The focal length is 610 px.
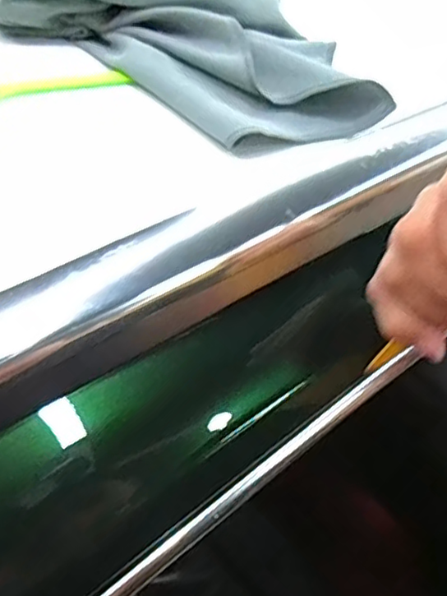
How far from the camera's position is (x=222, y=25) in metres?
0.373

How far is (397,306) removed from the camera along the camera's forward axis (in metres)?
0.237

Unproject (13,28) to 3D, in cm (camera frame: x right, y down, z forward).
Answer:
(-13.4, -17.2, 40.0)

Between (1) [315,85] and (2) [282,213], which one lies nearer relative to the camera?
(2) [282,213]

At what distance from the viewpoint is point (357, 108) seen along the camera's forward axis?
358mm

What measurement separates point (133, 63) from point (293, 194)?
0.158m

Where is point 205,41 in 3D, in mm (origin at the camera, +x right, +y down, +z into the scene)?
(-10, -154, 376)

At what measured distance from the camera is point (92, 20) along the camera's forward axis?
1.312ft

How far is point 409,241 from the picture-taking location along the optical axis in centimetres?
21.9

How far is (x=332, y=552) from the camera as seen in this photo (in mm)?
1159

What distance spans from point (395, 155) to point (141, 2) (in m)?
0.191

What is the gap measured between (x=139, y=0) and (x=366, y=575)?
1.090 metres

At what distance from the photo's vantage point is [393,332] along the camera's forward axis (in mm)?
242

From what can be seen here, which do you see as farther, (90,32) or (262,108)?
(90,32)

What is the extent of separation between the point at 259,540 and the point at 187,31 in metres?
1.026

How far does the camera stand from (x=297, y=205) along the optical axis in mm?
277

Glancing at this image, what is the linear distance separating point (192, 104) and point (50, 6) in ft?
0.389

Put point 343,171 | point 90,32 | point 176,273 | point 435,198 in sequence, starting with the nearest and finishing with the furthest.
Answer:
point 435,198, point 176,273, point 343,171, point 90,32

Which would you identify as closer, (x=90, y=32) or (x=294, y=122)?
(x=294, y=122)

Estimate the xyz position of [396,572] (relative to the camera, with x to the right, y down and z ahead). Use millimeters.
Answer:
(328, 520, 1126)

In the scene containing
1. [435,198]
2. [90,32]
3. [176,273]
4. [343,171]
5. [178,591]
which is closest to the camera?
[435,198]

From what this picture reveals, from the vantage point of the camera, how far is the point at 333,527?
1.160 meters
